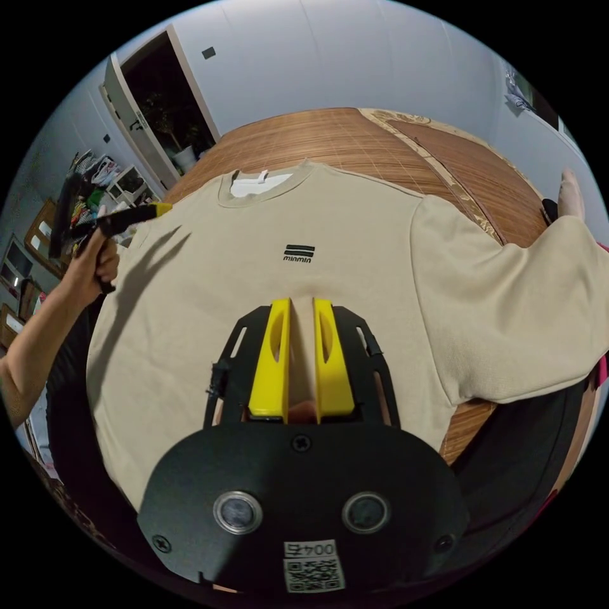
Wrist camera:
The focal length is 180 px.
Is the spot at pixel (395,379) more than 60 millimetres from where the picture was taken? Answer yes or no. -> yes
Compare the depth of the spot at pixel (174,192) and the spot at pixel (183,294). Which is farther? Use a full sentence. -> Comparing the spot at pixel (174,192) with the spot at pixel (183,294), the object at greater depth is the spot at pixel (174,192).
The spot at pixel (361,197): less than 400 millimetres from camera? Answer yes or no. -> yes
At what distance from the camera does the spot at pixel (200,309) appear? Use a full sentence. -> The spot at pixel (200,309) lies at roughly 209 millimetres from the camera.
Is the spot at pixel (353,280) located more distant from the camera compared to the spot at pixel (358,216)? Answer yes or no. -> no
